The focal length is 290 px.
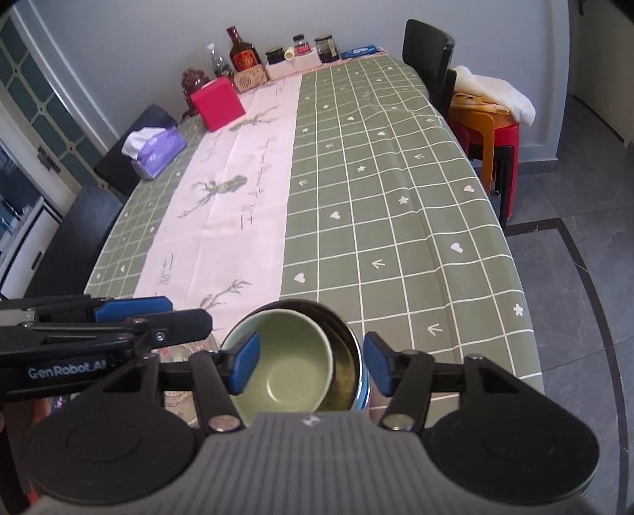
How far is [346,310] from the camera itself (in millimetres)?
327

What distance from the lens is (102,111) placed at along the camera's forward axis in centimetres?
101.3

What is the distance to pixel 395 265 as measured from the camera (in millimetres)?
340

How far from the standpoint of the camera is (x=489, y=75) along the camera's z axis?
86.7 centimetres

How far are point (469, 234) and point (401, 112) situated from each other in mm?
329

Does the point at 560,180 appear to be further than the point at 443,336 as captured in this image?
Yes

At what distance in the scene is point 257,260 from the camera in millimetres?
414

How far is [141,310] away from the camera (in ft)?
0.597

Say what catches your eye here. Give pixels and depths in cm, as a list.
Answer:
- green bowl (295, 357): 25.2 cm
- metal bowl (349, 357): 20.0 cm

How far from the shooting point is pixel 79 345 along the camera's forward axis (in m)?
0.087

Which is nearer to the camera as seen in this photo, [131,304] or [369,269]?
[131,304]

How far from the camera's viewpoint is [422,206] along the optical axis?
1.226ft

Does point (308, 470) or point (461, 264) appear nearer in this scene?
point (308, 470)

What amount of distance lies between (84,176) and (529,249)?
2.530 meters

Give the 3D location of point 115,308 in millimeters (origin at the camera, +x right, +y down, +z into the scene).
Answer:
(-132, 28, 167)

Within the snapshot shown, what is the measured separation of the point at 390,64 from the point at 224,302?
2.612 feet

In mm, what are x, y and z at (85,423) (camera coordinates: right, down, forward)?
(-50, 35, 45)

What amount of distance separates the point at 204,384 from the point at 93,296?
627 millimetres
